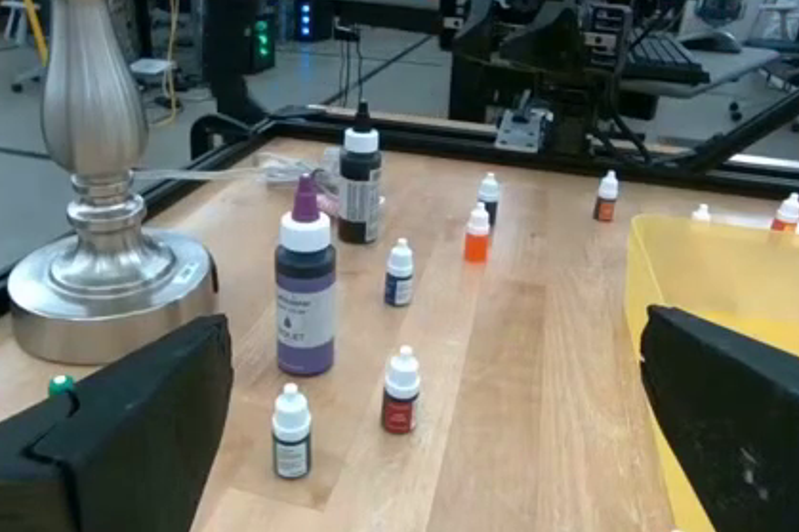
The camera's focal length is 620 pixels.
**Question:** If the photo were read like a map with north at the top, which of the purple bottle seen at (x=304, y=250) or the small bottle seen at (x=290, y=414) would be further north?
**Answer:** the purple bottle

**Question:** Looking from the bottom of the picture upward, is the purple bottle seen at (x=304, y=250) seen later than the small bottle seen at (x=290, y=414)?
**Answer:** yes

